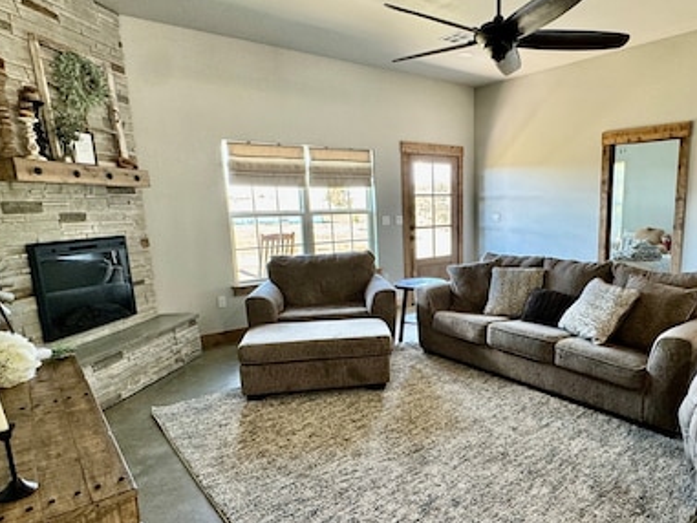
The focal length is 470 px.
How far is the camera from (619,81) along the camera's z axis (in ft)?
15.6

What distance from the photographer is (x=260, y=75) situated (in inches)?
199

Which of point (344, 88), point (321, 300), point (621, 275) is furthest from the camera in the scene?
point (344, 88)

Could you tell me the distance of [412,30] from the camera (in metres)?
4.40

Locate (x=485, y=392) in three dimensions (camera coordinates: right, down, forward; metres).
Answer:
(1.00, 0.94, 3.20)

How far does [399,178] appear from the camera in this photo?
237 inches

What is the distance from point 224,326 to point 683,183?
483 centimetres

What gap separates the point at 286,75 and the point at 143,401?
3386 millimetres

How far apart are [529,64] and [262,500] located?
17.5 ft

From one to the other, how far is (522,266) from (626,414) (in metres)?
1.60

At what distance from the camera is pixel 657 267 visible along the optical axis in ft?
14.9

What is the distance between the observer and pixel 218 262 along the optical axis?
5001 millimetres

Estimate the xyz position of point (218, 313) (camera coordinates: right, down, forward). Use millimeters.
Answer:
(-1216, 540, 5009)

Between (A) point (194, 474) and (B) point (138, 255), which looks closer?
(A) point (194, 474)

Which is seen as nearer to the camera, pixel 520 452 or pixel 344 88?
pixel 520 452

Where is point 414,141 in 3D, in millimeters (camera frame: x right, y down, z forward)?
(907, -1525, 6123)

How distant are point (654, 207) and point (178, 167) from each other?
476 centimetres

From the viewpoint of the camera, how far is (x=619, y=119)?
4781mm

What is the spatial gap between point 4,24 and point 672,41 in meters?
5.35

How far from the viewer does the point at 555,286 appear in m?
3.50

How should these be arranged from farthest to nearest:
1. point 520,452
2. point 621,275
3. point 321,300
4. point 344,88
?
point 344,88
point 321,300
point 621,275
point 520,452

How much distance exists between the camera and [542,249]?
5773 millimetres

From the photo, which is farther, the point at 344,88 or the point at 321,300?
the point at 344,88
